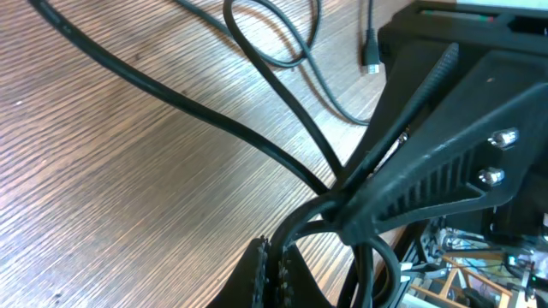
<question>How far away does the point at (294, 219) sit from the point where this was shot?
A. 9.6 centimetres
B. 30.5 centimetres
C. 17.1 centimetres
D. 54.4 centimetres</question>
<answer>A.</answer>
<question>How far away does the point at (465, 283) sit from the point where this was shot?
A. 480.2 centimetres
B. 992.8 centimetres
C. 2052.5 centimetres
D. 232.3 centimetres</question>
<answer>D.</answer>
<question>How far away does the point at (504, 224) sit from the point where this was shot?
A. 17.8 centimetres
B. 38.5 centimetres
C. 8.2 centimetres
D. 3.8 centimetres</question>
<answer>B.</answer>
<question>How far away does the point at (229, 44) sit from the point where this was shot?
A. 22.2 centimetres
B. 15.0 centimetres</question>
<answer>A.</answer>
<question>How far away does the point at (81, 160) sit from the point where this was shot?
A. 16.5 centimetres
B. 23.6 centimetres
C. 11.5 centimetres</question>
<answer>A.</answer>
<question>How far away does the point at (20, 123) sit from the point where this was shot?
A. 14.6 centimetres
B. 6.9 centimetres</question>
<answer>A.</answer>
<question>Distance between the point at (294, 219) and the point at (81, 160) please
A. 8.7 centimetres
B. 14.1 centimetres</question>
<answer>B.</answer>
